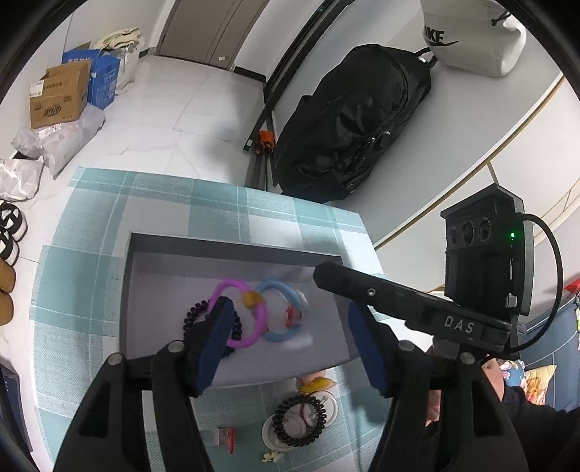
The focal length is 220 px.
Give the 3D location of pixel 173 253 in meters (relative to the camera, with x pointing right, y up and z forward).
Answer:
(-0.086, -0.005, 0.151)

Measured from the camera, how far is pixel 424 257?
0.585 metres

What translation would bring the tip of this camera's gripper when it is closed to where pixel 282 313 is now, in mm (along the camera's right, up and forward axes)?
(-6, -30, 82)

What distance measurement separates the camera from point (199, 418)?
4.92 inches

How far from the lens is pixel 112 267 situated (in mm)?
150

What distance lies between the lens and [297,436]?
143 mm

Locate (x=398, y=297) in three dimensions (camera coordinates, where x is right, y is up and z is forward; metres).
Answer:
(0.058, -0.027, 0.107)

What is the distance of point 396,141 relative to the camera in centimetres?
42.4

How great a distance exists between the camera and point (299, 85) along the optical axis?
3.123 ft

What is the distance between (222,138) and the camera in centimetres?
101.9

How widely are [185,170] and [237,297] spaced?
2.578 feet

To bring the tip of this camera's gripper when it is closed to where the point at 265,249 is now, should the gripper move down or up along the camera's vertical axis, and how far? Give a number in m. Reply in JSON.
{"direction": "up", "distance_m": 0.033}

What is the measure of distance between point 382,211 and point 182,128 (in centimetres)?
101.2

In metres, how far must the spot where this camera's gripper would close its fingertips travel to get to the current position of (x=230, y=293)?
0.087

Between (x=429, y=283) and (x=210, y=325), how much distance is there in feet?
3.408

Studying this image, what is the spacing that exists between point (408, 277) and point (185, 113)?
135.2 centimetres

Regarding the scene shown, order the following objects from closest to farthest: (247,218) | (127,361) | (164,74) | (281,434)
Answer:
(127,361), (281,434), (247,218), (164,74)

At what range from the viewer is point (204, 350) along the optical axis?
73 millimetres

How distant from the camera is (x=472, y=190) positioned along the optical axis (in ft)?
1.077

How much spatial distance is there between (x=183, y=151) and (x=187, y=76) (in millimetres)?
1069

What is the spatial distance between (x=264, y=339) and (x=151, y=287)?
0.360ft

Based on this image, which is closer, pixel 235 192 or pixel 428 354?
pixel 428 354

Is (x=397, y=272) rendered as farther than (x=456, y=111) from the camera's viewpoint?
Yes

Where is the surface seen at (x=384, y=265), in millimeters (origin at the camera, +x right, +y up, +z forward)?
(266, -50, 583)

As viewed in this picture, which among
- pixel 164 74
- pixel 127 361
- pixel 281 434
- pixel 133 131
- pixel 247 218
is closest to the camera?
pixel 127 361

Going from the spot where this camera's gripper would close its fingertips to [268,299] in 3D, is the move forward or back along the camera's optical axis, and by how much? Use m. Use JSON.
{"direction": "forward", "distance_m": 0.083}

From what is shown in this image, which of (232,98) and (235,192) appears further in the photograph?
(232,98)
